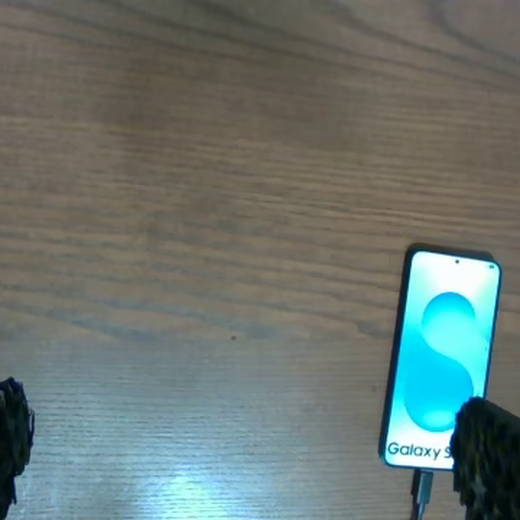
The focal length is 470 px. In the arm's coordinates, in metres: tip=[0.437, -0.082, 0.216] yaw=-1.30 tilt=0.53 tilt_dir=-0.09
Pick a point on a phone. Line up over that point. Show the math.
Phone: pixel (451, 279)
Going straight down, the gripper lands at: (172, 321)
Error right in the image: about 0.200 m
Error up in the image: about 0.030 m
Image right, in the arm's axes = (cos(yaw), sin(yaw)) = (cos(-1.30), sin(-1.30)) = (0.267, -0.964)
Image up, in the arm's axes = (-sin(yaw), cos(yaw)) = (0.964, 0.267)
Move = error right * image right + error up * image up = 0.200 * (0.267, -0.964) + 0.030 * (0.964, 0.267) = (0.082, -0.185) m
New position = tip + move = (0.437, -0.082) + (0.082, -0.185) = (0.519, -0.267) m
Distance to move = sqrt(0.082^2 + (-0.185)^2) = 0.202 m
Lined up already (within 0.02 m)? 0.202 >= 0.02, so no
